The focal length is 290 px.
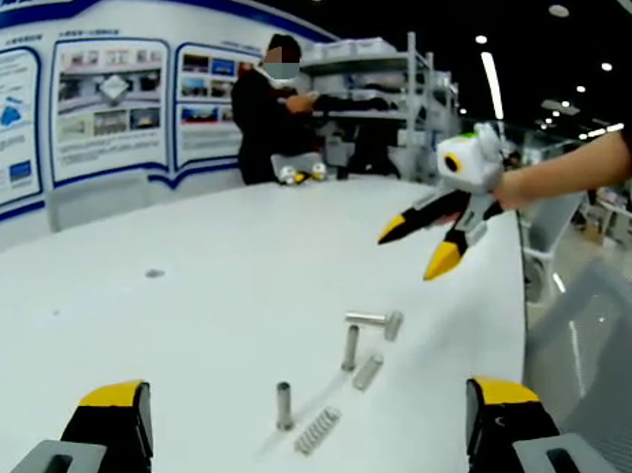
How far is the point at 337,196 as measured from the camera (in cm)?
120.1

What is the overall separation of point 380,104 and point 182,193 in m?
1.854

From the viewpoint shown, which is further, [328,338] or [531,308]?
[531,308]

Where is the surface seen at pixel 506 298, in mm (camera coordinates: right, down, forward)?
(354, 110, 443)

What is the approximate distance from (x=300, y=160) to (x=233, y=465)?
1.586 meters

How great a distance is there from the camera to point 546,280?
3.009 ft

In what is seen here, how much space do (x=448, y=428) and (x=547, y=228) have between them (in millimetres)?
1144

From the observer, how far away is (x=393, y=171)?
7.499 ft

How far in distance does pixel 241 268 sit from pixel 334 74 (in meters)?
3.129

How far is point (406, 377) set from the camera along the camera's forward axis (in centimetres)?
28.5

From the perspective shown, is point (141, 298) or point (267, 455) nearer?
point (267, 455)

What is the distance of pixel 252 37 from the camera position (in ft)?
7.653

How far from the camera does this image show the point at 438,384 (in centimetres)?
27.2

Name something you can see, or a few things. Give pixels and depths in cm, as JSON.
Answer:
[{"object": "person", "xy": [268, 118], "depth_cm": 144.1}]

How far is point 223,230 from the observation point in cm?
73.7

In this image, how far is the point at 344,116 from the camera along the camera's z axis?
97.12 inches

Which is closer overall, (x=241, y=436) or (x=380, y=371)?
(x=241, y=436)

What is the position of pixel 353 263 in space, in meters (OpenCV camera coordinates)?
(0.075, 0.053, 0.574)
